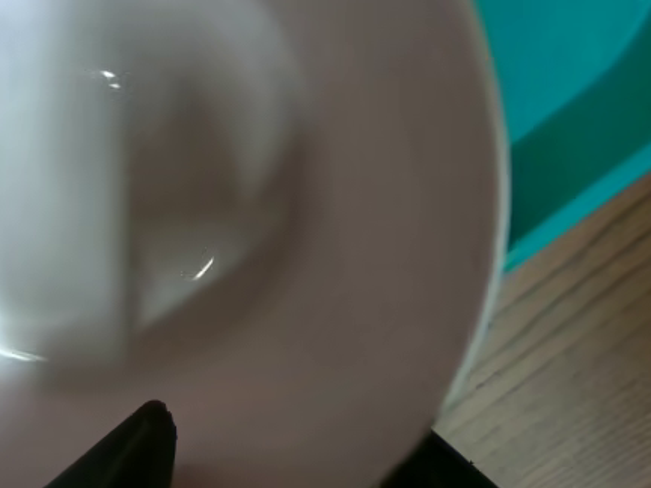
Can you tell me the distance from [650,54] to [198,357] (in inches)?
4.44

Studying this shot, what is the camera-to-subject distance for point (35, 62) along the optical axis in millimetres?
86

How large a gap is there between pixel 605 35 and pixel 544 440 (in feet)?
0.379

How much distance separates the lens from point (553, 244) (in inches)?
4.96

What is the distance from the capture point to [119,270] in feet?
0.343

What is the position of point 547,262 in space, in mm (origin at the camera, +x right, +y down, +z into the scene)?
(55, 5, 128)

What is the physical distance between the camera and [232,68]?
0.094 m

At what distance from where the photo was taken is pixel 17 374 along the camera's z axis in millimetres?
107

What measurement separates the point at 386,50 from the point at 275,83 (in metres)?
0.022

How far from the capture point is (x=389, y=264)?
0.099 meters

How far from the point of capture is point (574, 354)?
14.3 cm

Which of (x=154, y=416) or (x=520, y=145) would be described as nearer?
(x=154, y=416)

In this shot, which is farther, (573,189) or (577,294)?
(577,294)

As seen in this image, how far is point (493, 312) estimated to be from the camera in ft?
0.429

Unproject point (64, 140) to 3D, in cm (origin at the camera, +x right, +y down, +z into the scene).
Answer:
(-5.1, -2.0, 9.2)

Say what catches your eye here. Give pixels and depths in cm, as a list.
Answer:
- small white bowl [142,179]: 9.9 cm

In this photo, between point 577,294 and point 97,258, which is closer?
point 97,258

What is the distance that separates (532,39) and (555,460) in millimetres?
128
